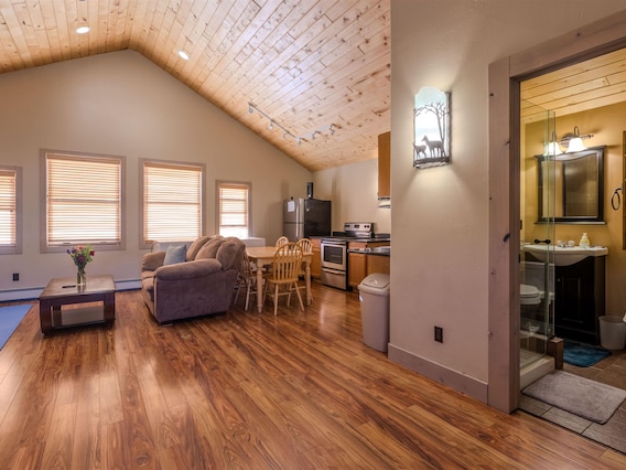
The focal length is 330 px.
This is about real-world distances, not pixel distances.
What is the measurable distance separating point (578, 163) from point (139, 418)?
4458mm

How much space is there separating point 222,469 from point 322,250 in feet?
15.6

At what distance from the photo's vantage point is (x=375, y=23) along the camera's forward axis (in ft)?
11.0

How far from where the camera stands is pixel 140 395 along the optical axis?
7.11ft

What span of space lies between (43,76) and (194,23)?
8.49 ft

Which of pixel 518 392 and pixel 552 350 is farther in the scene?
pixel 552 350

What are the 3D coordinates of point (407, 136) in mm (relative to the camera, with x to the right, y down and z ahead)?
(728, -767, 2562)

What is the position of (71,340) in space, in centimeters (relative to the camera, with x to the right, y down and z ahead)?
(-241, 105, 320)

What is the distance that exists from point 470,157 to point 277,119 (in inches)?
171

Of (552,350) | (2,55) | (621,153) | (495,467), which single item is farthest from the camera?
(2,55)

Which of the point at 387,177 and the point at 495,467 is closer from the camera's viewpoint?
the point at 495,467

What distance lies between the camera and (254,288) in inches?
207

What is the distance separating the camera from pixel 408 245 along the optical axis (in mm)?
2594

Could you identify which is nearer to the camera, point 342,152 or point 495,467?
point 495,467

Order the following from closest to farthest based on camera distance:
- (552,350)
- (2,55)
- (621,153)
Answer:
(552,350), (621,153), (2,55)

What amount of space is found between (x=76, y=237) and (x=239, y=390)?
14.9 feet

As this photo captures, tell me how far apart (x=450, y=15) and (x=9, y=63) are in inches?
220

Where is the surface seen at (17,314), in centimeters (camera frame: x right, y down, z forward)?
(-374, 101, 403)

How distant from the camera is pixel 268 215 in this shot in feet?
22.9

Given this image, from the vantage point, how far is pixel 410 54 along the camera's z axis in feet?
8.26

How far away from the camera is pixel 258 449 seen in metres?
1.65

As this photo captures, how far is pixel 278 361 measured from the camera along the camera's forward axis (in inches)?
108

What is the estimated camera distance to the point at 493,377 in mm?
2062
